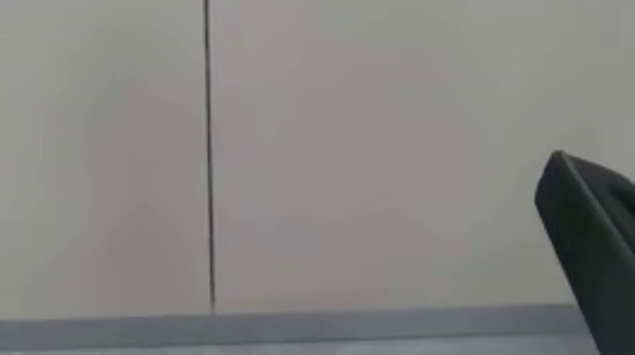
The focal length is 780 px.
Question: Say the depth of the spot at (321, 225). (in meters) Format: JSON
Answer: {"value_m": 0.774}

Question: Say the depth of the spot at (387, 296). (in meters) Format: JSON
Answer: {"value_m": 0.858}

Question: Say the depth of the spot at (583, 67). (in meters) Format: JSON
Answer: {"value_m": 0.696}

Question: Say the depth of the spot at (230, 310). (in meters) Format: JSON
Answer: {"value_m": 0.841}

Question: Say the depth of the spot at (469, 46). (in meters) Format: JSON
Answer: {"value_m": 0.665}

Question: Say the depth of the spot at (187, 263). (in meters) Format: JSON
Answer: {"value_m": 0.783}

